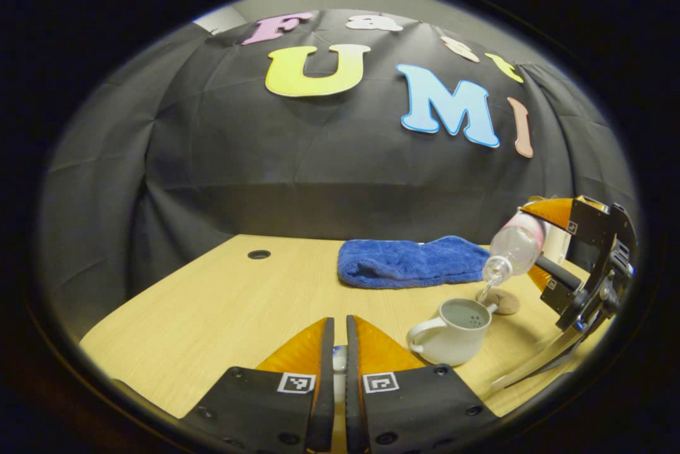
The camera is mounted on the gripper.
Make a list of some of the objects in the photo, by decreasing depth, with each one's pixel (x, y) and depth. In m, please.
1. blue letter M: [425, 89]; 0.454 m
2. blue towel: [373, 264]; 0.360 m
3. white ceramic mug: [453, 337]; 0.144 m

